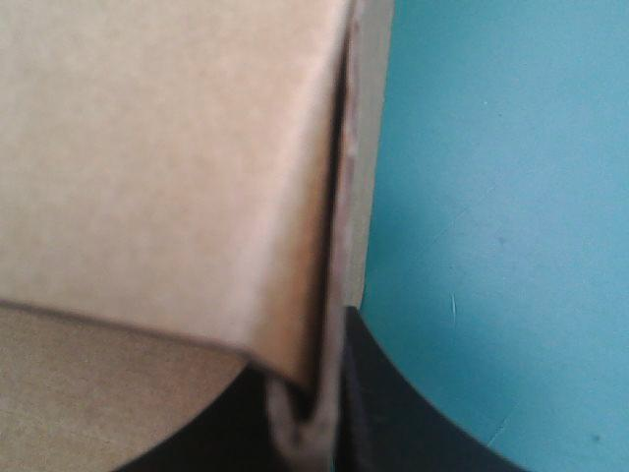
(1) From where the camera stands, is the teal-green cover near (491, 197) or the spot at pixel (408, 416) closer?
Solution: spot at pixel (408, 416)
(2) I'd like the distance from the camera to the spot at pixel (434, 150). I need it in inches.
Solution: 9.5
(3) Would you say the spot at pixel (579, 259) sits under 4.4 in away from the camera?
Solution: No
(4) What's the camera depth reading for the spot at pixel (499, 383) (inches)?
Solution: 8.4
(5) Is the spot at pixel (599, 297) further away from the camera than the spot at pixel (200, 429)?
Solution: Yes
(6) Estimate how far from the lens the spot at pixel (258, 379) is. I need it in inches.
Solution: 3.4
